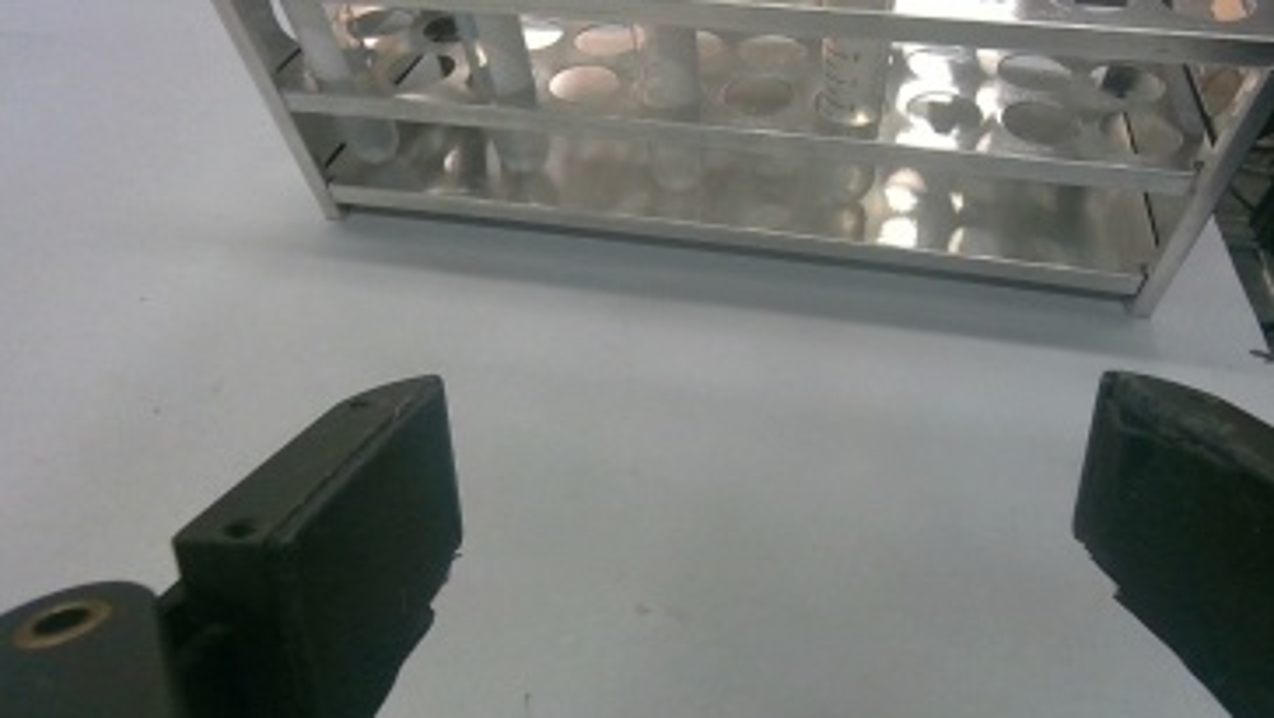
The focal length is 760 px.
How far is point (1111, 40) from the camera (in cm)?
15.1
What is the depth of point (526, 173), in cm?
21.0
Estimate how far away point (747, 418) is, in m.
0.18
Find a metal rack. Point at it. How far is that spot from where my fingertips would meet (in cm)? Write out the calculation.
Where the fingertips would meet: at (772, 478), depth ≈ 11.2 cm
Metal rack: at (761, 159), depth ≈ 19.7 cm
Forward = object depth − fingertip depth = 19.7 − 11.2 = 8.5 cm
Right of the fingertips ≈ 0.4 cm
Down from the fingertips ≈ -7.7 cm
Distance = √(forward² + right² + down²) = √(8.5² + 0.4² + (-7.7)²) = 11.5 cm
